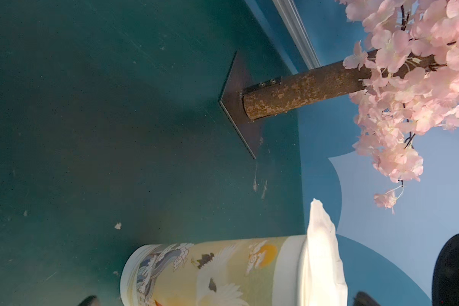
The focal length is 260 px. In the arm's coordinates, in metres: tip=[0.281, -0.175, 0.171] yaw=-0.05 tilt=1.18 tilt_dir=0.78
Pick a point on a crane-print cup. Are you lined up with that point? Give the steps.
Crane-print cup: at (220, 291)
Spot straight below the gripper: (28, 260)
Error right in the picture ≈ 0.067 m
Error up in the picture ≈ -0.018 m
Picture right, in the arm's axes = (cos(yaw), sin(yaw)) = (cos(-0.05), sin(-0.05)) = (0.999, -0.050)
Picture up, in the arm's axes = (-sin(yaw), cos(yaw)) = (0.050, 0.999)
Move = error right × picture right + error up × picture up = 0.067 × (0.999, -0.050) + (-0.018) × (0.050, 0.999) = (0.066, -0.021) m
New position = tip + move = (0.281, -0.175) + (0.066, -0.021) = (0.347, -0.196) m
Length of the move = √(0.066² + (-0.021)²) = 0.069 m
Lined up (within 0.02 m)? 0.069 ≥ 0.02, so no
